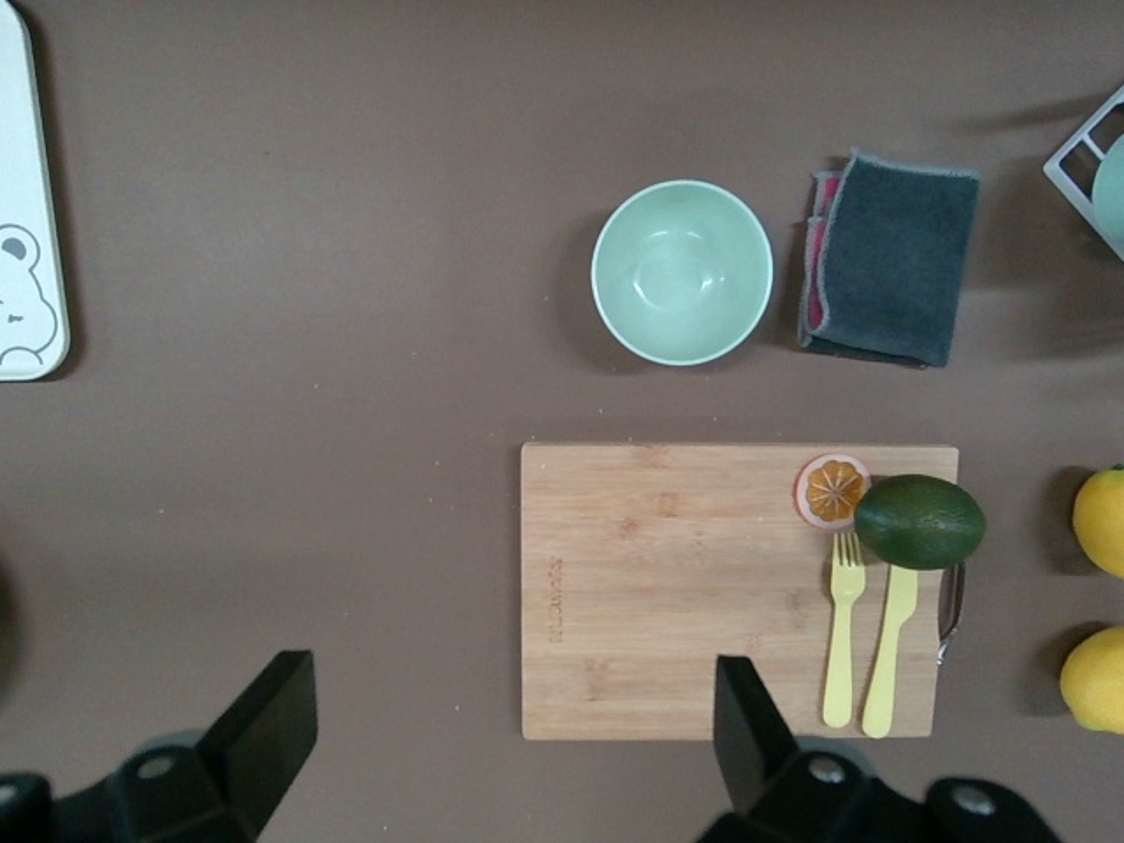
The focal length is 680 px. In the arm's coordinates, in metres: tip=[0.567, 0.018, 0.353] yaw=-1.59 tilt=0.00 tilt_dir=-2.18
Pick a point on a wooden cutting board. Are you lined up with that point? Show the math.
Wooden cutting board: at (673, 557)
Spot straight below the gripper: (546, 451)
Error right in the image ≈ 0.095 m
Error up in the image ≈ -0.083 m
Image right, in the arm's axes = (cos(yaw), sin(yaw)) = (cos(-1.59), sin(-1.59)) = (-0.019, -1.000)
Image up, in the arm's axes = (-sin(yaw), cos(yaw)) = (1.000, -0.019)
Move = error right × image right + error up × image up = 0.095 × (-0.019, -1.000) + (-0.083) × (1.000, -0.019) = (-0.085, -0.093) m
Goal = tip + move = (0.567, 0.018) + (-0.085, -0.093) = (0.482, -0.075) m
Distance to move = √((-0.085)² + (-0.093)²) = 0.126 m
Lined up (within 0.02 m)? 0.126 ≥ 0.02, so no
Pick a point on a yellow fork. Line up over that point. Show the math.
Yellow fork: at (849, 571)
Spot straight below the gripper: (546, 451)
Error right in the image ≈ 0.227 m
Error up in the image ≈ -0.094 m
Image right, in the arm's axes = (cos(yaw), sin(yaw)) = (cos(-1.59), sin(-1.59)) = (-0.019, -1.000)
Image up, in the arm's axes = (-sin(yaw), cos(yaw)) = (1.000, -0.019)
Move = error right × image right + error up × image up = 0.227 × (-0.019, -1.000) + (-0.094) × (1.000, -0.019) = (-0.098, -0.225) m
Goal = tip + move = (0.567, 0.018) + (-0.098, -0.225) = (0.469, -0.207) m
Distance to move = √((-0.098)² + (-0.225)²) = 0.245 m
Lined up before moving (within 0.02 m)? 0.245 ≥ 0.02, so no
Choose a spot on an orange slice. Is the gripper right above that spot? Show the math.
Orange slice: at (833, 482)
Spot straight below the gripper: (546, 451)
Error right in the image ≈ 0.213 m
Error up in the image ≈ -0.026 m
Image right, in the arm's axes = (cos(yaw), sin(yaw)) = (cos(-1.59), sin(-1.59)) = (-0.019, -1.000)
Image up, in the arm's axes = (-sin(yaw), cos(yaw)) = (1.000, -0.019)
Move = error right × image right + error up × image up = 0.213 × (-0.019, -1.000) + (-0.026) × (1.000, -0.019) = (-0.030, -0.213) m
Goal = tip + move = (0.567, 0.018) + (-0.030, -0.213) = (0.537, -0.195) m
Distance to move = √((-0.030)² + (-0.213)²) = 0.215 m
Lined up (within 0.02 m)? 0.215 ≥ 0.02, so no
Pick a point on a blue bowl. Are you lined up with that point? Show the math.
Blue bowl: at (680, 255)
Spot straight below the gripper: (546, 451)
Error right in the image ≈ 0.098 m
Error up in the image ≈ 0.140 m
Image right, in the arm's axes = (cos(yaw), sin(yaw)) = (cos(-1.59), sin(-1.59)) = (-0.019, -1.000)
Image up, in the arm's axes = (-sin(yaw), cos(yaw)) = (1.000, -0.019)
Move = error right × image right + error up × image up = 0.098 × (-0.019, -1.000) + 0.140 × (1.000, -0.019) = (0.138, -0.101) m
Goal = tip + move = (0.567, 0.018) + (0.138, -0.101) = (0.705, -0.083) m
Distance to move = √(0.138² + (-0.101)²) = 0.171 m
Lined up (within 0.02 m)? 0.171 ≥ 0.02, so no
